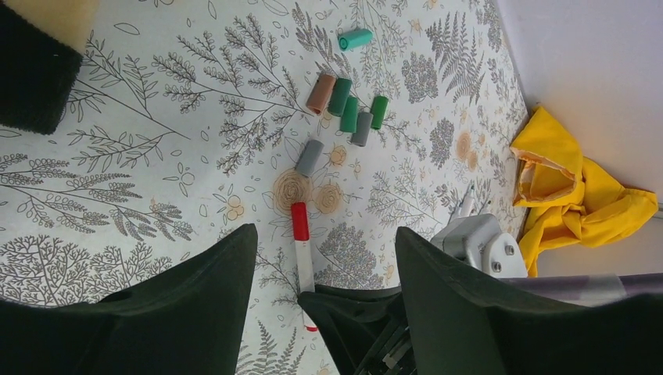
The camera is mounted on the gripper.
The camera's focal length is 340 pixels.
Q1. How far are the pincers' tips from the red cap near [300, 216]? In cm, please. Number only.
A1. 12.6

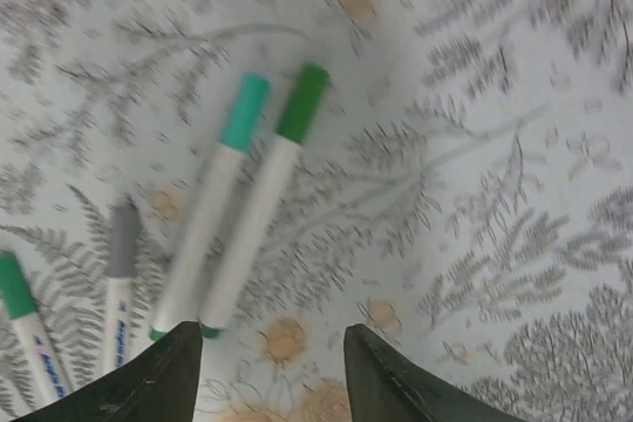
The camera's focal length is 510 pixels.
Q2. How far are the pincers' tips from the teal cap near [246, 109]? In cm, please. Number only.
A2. 10.4

